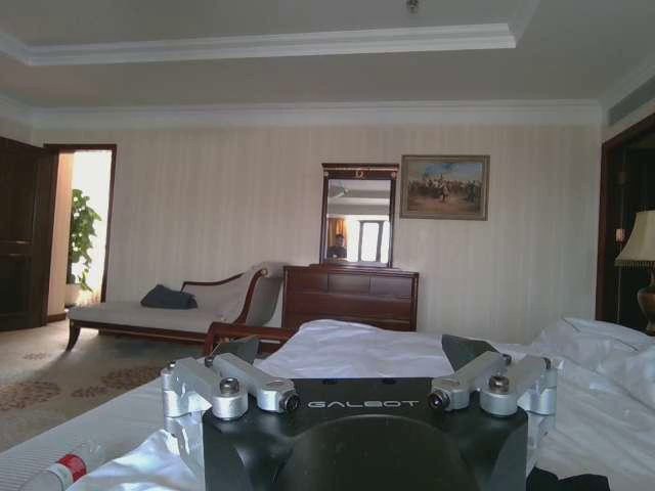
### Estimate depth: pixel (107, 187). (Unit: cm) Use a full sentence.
The distance between the lens and pixel (107, 187) is 456.2 cm.

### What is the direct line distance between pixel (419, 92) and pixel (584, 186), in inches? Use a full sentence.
Pixel (584, 186) lies at a distance from pixel (419, 92) of about 63.8 in.

